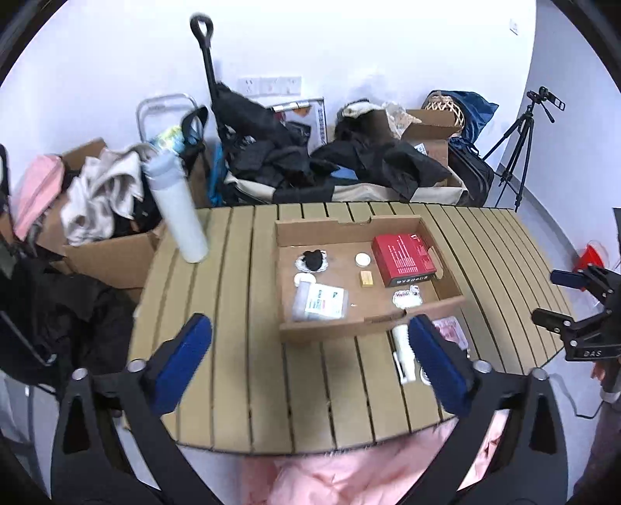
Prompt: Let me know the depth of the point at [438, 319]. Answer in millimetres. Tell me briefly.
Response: From the viewpoint of this photo, the point at [438, 319] is 374 mm away.

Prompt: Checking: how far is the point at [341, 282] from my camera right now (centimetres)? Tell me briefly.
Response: The depth of the point at [341, 282] is 43.7 cm.

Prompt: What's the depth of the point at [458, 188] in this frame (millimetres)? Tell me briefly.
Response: The camera is separated from the point at [458, 188] by 660 mm.

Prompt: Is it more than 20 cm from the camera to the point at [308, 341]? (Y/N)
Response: Y

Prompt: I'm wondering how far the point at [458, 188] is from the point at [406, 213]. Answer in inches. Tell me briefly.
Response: Straight-line distance, the point at [406, 213] to the point at [458, 188]: 10.6 in.

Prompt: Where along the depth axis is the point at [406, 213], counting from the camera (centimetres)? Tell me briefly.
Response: From the lens, the point at [406, 213] is about 58.6 cm away.

